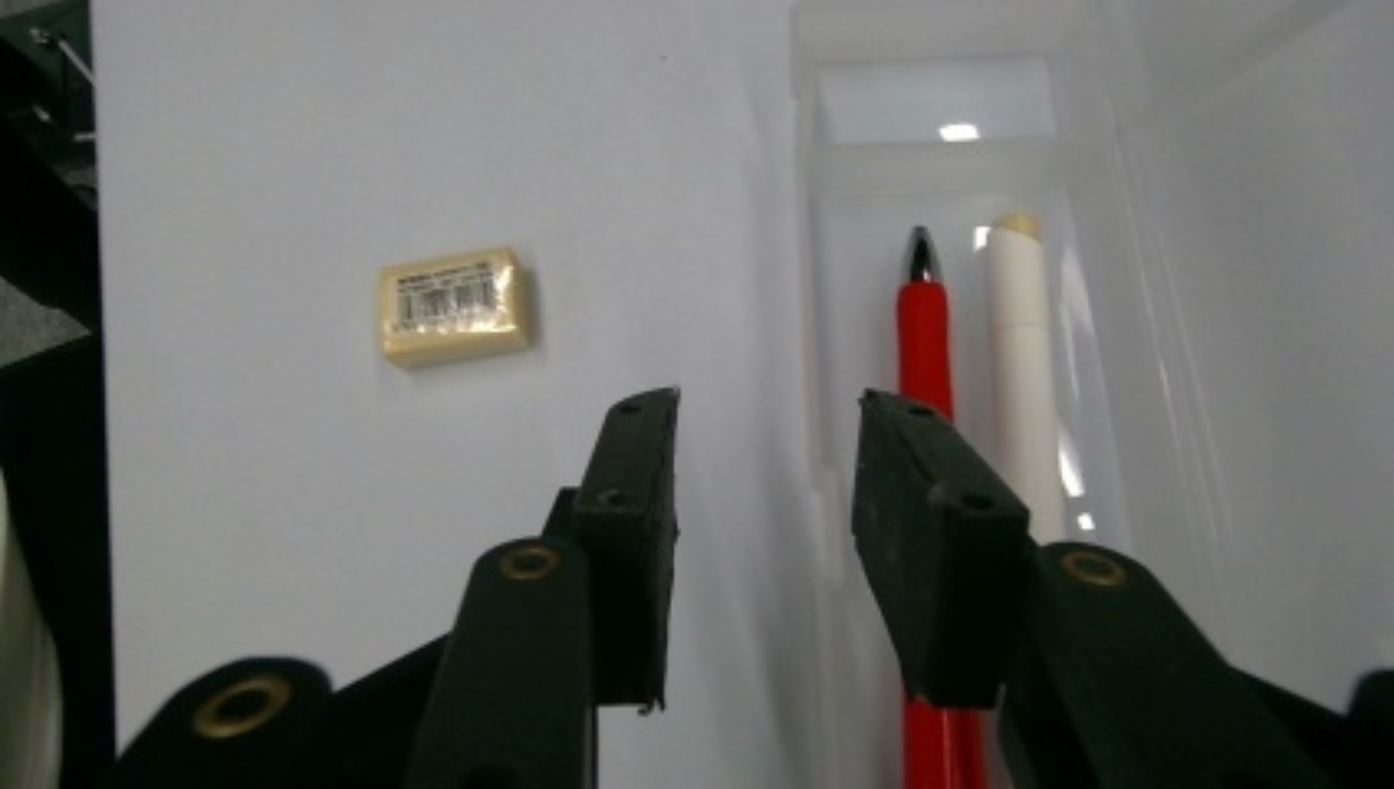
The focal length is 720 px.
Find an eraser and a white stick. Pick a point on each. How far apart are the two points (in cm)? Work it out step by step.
Eraser: pixel (458, 304), depth ≈ 16.5 cm
White stick: pixel (1024, 366), depth ≈ 15.8 cm
Gap in the image plane ≈ 12.8 cm
Depth gap = 16.5 - 15.8 = 0.7 cm
Distance = sqrt(gap in the image plane^2 + depth gap^2) = sqrt(12.8^2 + 0.7^2) = 12.8 cm
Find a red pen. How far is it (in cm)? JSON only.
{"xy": [922, 346], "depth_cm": 15.7}
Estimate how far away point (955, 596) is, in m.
0.073
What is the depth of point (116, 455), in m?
0.173
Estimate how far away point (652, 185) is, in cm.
18.5
